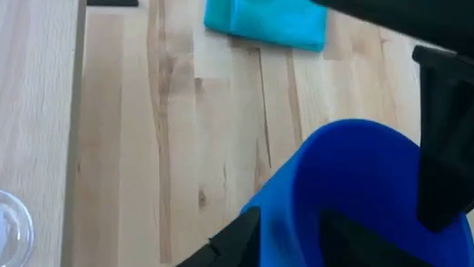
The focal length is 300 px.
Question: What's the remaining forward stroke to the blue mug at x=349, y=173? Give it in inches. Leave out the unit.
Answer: 1.5

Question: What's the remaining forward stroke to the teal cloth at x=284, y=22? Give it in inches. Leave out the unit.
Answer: 13.2

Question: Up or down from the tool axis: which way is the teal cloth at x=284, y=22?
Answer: up

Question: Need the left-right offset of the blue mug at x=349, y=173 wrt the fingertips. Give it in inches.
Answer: right: 1.2

